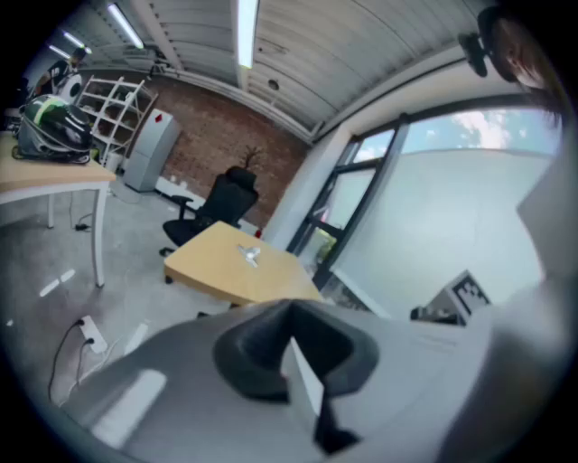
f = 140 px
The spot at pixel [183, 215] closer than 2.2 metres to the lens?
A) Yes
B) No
A)
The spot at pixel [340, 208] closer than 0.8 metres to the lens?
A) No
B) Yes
A)
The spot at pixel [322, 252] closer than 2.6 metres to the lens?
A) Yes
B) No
A)
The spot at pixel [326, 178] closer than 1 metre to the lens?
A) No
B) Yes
A)
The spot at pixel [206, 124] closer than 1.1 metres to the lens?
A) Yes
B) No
B)
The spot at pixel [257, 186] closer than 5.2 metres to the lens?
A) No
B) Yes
B)
